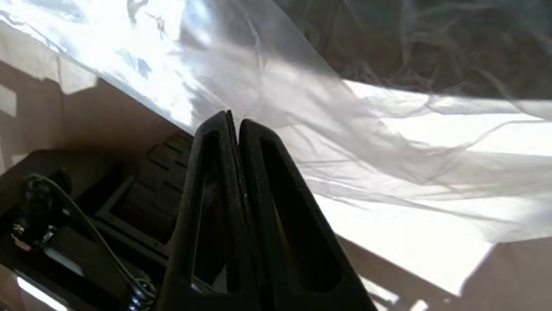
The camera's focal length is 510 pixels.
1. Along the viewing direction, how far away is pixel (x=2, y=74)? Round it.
roughly 66 cm
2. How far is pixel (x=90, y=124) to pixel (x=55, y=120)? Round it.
roughly 7 cm
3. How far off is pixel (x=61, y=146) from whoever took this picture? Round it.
roughly 71 cm
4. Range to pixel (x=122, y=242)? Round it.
roughly 45 cm
